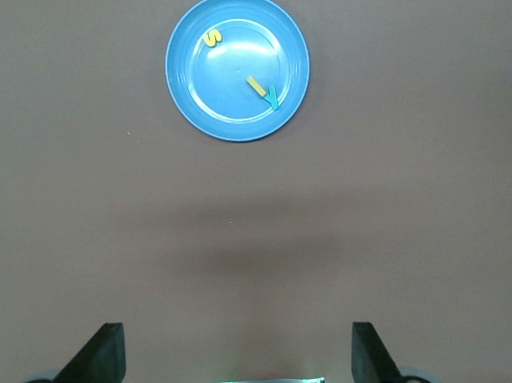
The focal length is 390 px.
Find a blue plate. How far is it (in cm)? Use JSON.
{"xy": [237, 59], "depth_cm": 54.3}
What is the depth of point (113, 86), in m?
0.558
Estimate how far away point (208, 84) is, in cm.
55.0
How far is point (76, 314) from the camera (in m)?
0.639
